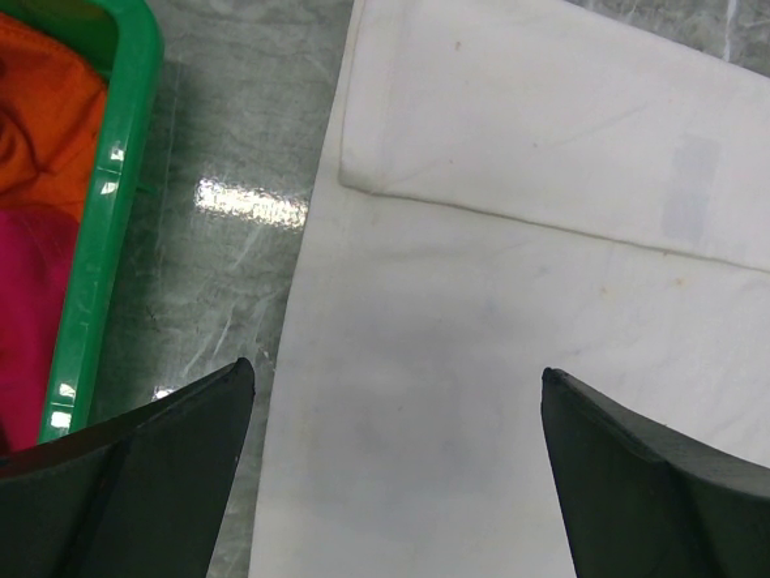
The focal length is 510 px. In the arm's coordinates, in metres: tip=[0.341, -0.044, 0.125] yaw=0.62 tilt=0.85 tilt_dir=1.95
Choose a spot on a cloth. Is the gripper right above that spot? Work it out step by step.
Cloth: at (54, 94)
Going straight down, the gripper lands at: (347, 338)
Gap right in the image ~ -0.119 m
Gap up in the image ~ 0.100 m
Image right, in the arm's axes = (cos(yaw), sin(yaw)) = (cos(0.62), sin(0.62)) = (0.814, 0.581)
Image up, in the arm's axes = (-sin(yaw), cos(yaw)) = (-0.581, 0.814)
Move = gap right * image right + gap up * image up = -0.119 * (0.814, 0.581) + 0.100 * (-0.581, 0.814) = (-0.155, 0.012) m
Target = tip + move = (0.341, -0.044) + (-0.155, 0.012) = (0.186, -0.032) m
Length of the move = sqrt((-0.155)**2 + 0.012**2) = 0.155 m
Lined up (within 0.02 m)? 0.155 >= 0.02, so no
